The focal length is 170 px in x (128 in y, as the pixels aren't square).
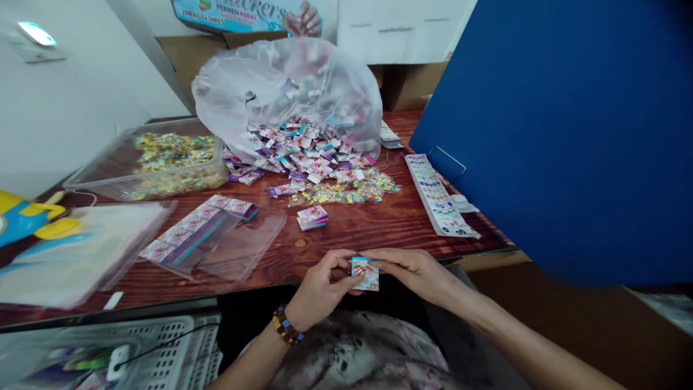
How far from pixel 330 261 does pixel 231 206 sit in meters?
0.288

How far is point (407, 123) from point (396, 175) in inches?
18.90

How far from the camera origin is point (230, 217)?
411mm

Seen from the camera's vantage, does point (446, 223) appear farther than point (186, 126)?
No

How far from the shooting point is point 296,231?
395 mm

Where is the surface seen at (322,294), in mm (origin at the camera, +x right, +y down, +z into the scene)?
(-34, 178, 234)

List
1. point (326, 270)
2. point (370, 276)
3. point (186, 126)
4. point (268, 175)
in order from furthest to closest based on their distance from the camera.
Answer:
point (186, 126) → point (268, 175) → point (370, 276) → point (326, 270)

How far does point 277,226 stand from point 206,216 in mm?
160

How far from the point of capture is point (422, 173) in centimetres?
54.3

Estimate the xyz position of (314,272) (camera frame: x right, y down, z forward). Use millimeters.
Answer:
(-48, 149, 250)

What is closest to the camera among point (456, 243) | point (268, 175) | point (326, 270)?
point (326, 270)

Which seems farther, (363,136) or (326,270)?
(363,136)

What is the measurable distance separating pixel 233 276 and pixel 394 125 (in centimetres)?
95.5

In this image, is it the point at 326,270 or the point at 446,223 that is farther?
the point at 446,223

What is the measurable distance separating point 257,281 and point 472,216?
521mm

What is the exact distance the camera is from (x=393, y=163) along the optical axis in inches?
25.10

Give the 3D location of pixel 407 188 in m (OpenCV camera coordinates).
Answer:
(0.171, -0.024, 0.535)

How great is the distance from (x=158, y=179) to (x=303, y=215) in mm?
525

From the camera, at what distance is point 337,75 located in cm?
51.7

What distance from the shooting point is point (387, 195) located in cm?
50.6

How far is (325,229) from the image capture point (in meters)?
0.408

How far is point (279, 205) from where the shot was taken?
447 millimetres

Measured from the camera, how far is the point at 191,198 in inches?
17.65
